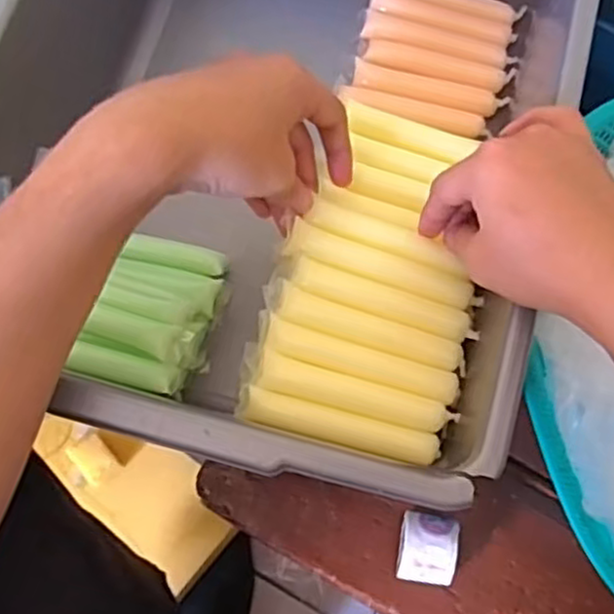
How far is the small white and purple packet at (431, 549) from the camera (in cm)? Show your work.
Opposite edges: (433, 514), (423, 584)
Actual size ≈ 4.1 cm
Size in the image = √((433 − 423)² + (584 − 514)²) = 71 px
Focal length ≈ 720 px
Distance = focal length × actual size / size in the image = 720 × 4.1 / 71 = 41.6 cm
